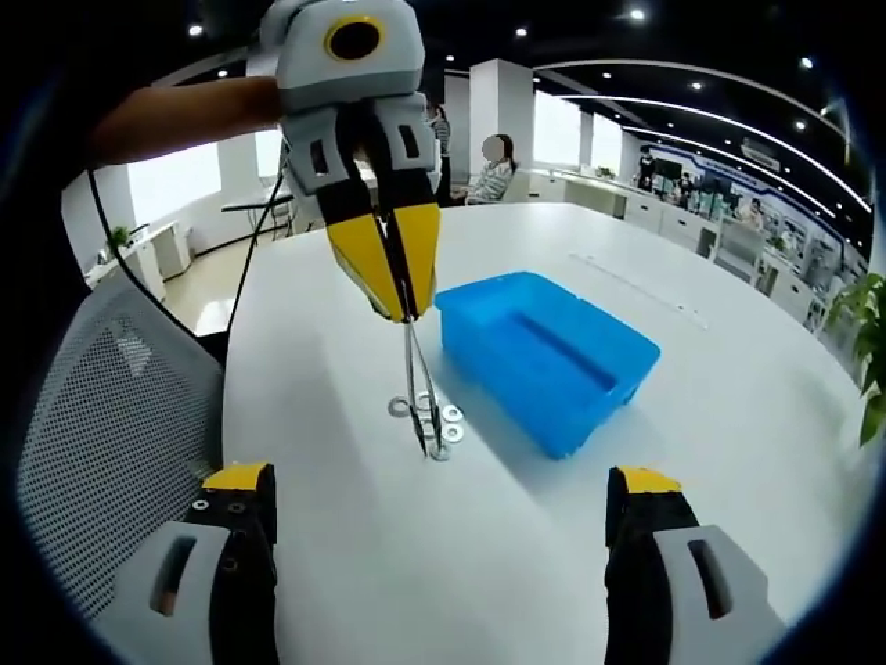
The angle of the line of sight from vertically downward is 55°.
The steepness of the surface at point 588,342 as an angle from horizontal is 81°.
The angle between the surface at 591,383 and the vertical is 87°.
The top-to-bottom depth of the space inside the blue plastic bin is 5.0cm.
